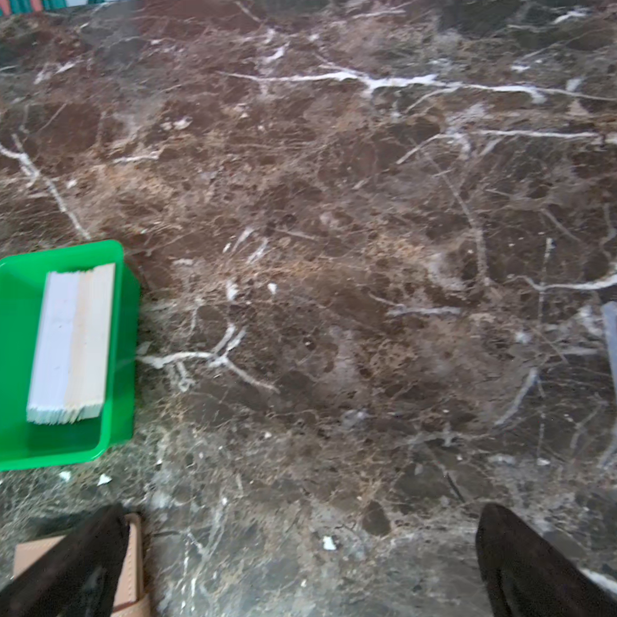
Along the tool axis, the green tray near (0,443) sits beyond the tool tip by 110 millimetres.
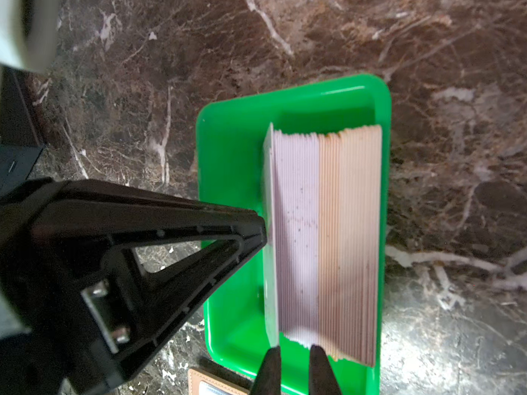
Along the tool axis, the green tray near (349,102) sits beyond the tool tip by 44 millimetres.
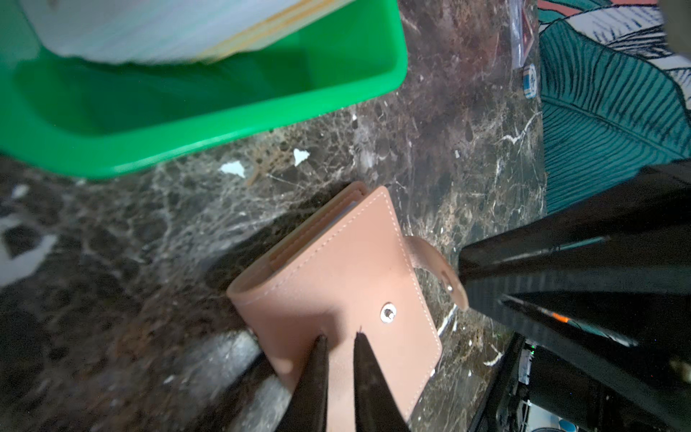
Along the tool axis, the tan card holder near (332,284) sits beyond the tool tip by 11 millimetres.
